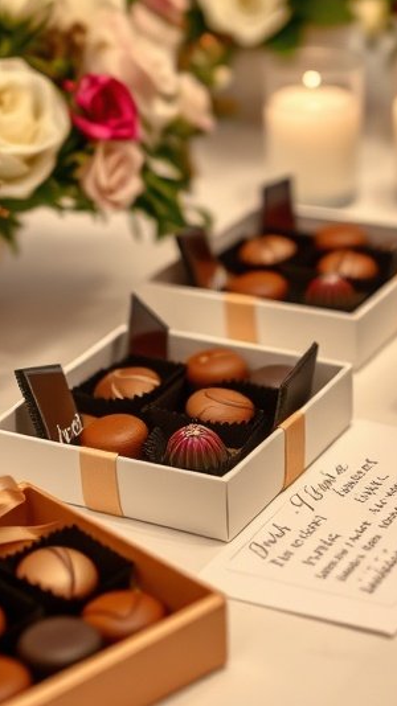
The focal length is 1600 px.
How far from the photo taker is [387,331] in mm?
1248

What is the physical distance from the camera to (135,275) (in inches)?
55.5

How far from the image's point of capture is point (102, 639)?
84 cm

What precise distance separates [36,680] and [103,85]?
1.76 ft

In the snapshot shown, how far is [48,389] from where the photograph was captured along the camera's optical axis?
1.03 metres

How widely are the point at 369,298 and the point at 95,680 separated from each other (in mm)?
524

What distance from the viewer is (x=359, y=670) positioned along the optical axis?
870 millimetres

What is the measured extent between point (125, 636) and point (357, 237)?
0.57m

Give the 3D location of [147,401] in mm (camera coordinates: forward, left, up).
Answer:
(1065, 34, -32)

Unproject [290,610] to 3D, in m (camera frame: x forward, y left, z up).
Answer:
(0.92, -0.05, -0.15)

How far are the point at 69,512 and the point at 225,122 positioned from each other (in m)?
0.94

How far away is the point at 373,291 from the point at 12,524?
16.8 inches

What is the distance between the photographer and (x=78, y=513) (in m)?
0.91

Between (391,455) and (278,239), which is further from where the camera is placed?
(278,239)

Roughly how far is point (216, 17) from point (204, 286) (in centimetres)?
46

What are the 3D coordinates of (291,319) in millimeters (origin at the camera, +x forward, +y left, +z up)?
(1200, -70, 25)

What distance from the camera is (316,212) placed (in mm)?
1406

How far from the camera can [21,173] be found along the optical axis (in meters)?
1.17

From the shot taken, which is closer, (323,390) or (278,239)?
(323,390)

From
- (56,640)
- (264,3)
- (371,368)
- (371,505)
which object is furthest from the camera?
(264,3)

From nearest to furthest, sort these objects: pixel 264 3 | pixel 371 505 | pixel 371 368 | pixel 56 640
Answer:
pixel 56 640 < pixel 371 505 < pixel 371 368 < pixel 264 3

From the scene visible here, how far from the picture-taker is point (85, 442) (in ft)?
3.37

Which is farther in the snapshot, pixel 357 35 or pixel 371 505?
pixel 357 35
